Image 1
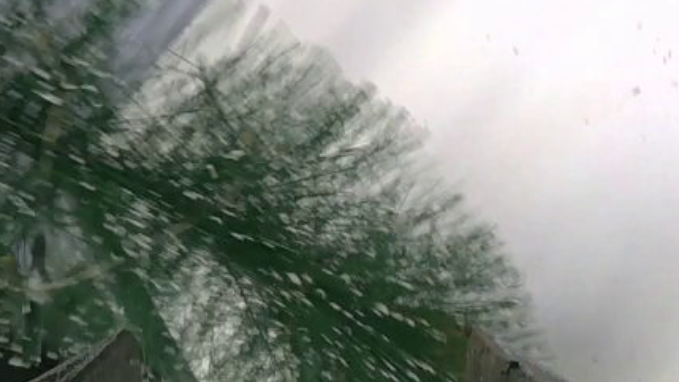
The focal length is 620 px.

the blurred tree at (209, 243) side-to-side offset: 29 mm to the left.
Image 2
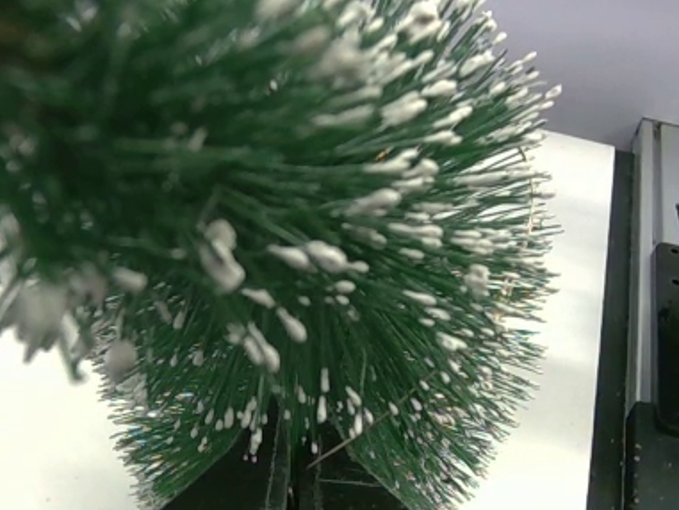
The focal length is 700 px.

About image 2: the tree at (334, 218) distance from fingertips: 64 mm.
